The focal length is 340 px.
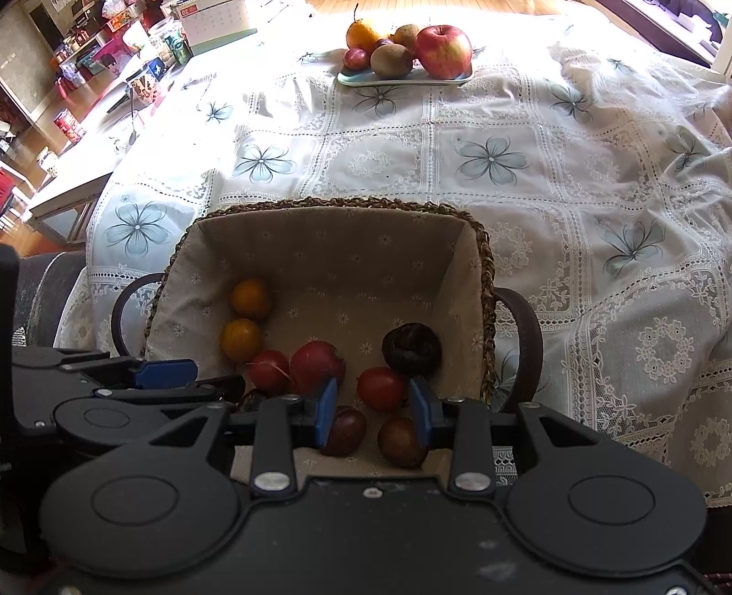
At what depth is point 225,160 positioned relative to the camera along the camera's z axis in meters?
0.39

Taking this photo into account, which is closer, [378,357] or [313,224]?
[313,224]

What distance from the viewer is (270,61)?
1.493ft

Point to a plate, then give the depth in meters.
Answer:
[403,79], 0.391 meters

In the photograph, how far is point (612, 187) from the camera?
0.939ft

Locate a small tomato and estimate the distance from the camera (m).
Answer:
(380, 387), 0.245 m

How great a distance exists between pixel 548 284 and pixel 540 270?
0.01 m

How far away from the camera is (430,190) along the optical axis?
32.0 cm

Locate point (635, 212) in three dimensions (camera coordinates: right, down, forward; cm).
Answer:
(27.1, -9.1, 26.9)

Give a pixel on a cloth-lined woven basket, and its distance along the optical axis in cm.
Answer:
(347, 203), 22.8 cm

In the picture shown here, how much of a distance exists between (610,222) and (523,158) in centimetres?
11.7

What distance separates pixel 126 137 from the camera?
0.64 m

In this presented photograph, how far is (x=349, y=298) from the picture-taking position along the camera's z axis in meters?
0.30

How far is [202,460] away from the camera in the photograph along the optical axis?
5.8 cm

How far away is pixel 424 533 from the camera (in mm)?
44

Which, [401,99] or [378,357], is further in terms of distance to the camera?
[401,99]

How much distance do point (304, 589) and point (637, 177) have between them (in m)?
0.43

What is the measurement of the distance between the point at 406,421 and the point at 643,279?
0.21 meters

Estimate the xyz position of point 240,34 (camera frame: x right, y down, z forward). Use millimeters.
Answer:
(-390, -773, 707)

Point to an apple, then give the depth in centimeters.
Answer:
[442,45], 32.6 centimeters

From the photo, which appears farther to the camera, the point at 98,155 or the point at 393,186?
the point at 98,155
